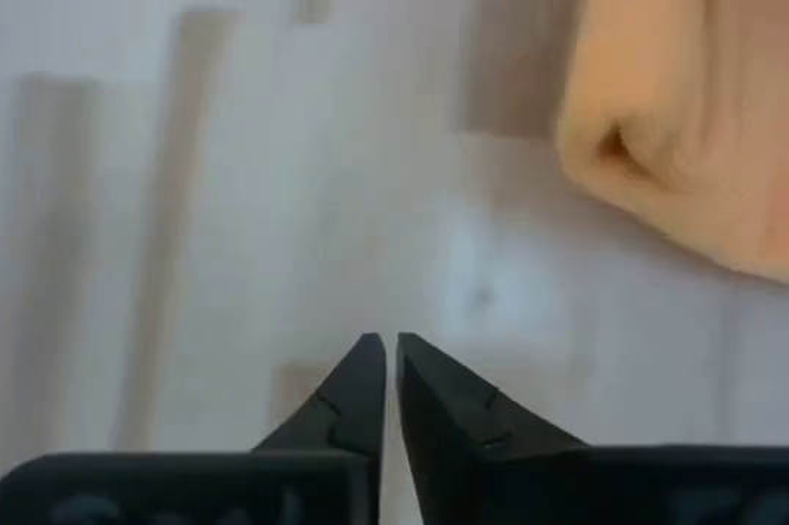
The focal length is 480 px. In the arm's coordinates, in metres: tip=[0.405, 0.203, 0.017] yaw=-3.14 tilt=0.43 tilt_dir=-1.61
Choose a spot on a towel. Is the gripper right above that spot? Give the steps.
Towel: at (686, 120)
Where the gripper would land: (377, 339)
Error right in the image ≈ 0.085 m
Error up in the image ≈ 0.061 m
Image right, in the arm's axes = (cos(yaw), sin(yaw)) = (cos(-3.14), sin(-3.14)) = (-1.000, -0.002)
Image up, in the arm's axes = (-sin(yaw), cos(yaw)) = (0.002, -1.000)
Move = error right × image right + error up × image up = 0.085 × (-1.000, -0.002) + 0.061 × (0.002, -1.000) = (-0.085, -0.061) m
Goal = tip + move = (0.405, 0.203) + (-0.085, -0.061) = (0.320, 0.142) m
Distance to move = √((-0.085)² + (-0.061)²) = 0.105 m
Lined up (within 0.02 m)? 0.105 ≥ 0.02, so no
